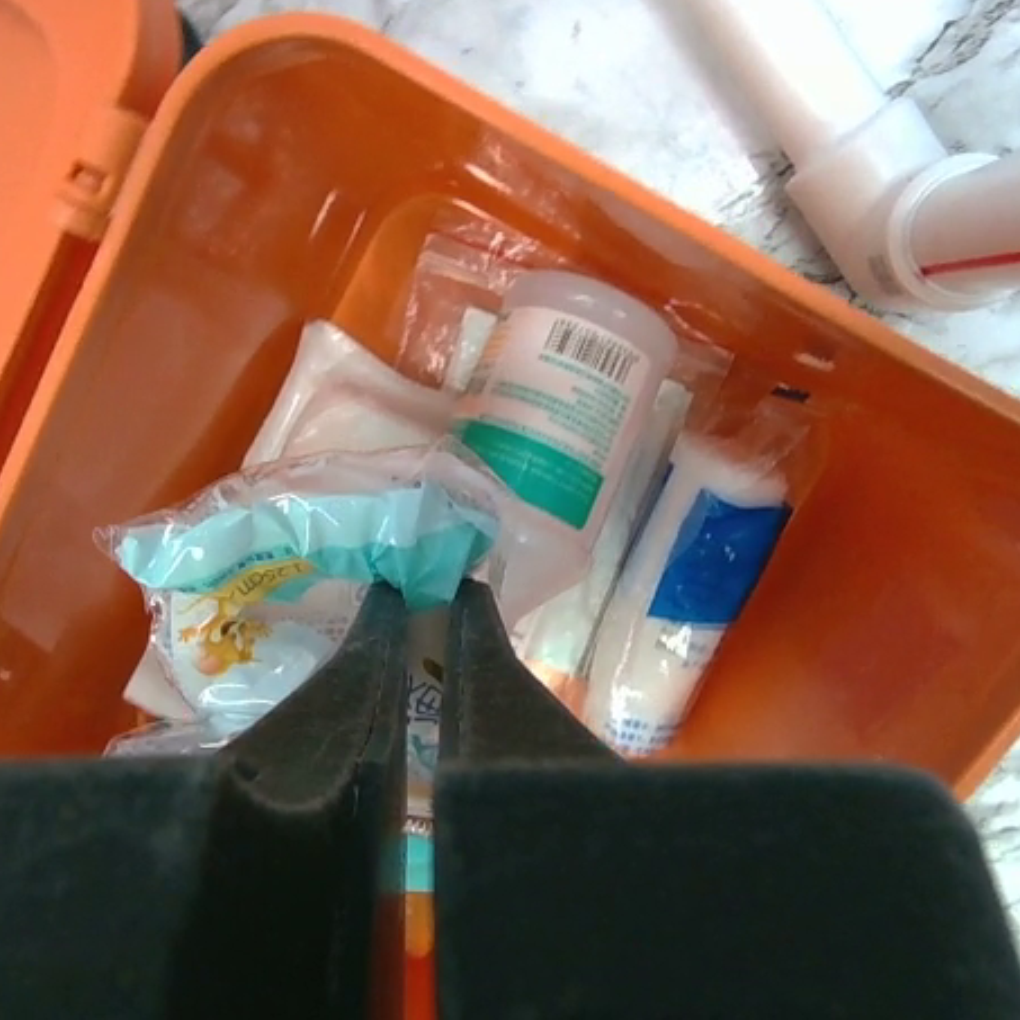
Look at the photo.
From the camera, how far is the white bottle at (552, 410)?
19.9 cm
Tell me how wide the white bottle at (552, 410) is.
4.0 cm
